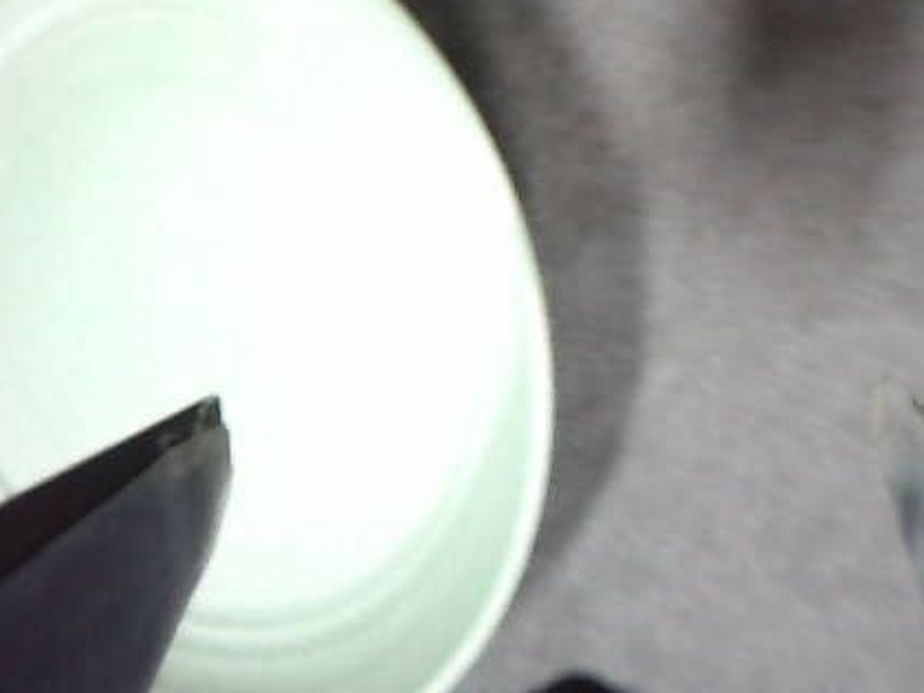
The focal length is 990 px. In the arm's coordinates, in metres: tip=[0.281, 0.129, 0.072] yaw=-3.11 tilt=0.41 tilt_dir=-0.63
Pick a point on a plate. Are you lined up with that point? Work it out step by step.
Plate: at (163, 163)
Where the gripper would land: (667, 326)
Gap right in the picture ~ -0.112 m
Gap up in the picture ~ 0.030 m
Picture right, in the arm's axes = (cos(yaw), sin(yaw)) = (cos(-3.11), sin(-3.11)) = (-1.000, -0.032)
Picture up, in the arm's axes = (-sin(yaw), cos(yaw)) = (0.032, -1.000)
Move = gap right * picture right + gap up * picture up = -0.112 * (-1.000, -0.032) + 0.030 * (0.032, -1.000) = (0.113, -0.026) m
Target = tip + move = (0.281, 0.129) + (0.113, -0.026) = (0.394, 0.103) m
Distance to move = sqrt(0.113**2 + (-0.026)**2) = 0.116 m
Lined up (within 0.02 m)? 0.116 >= 0.02, so no
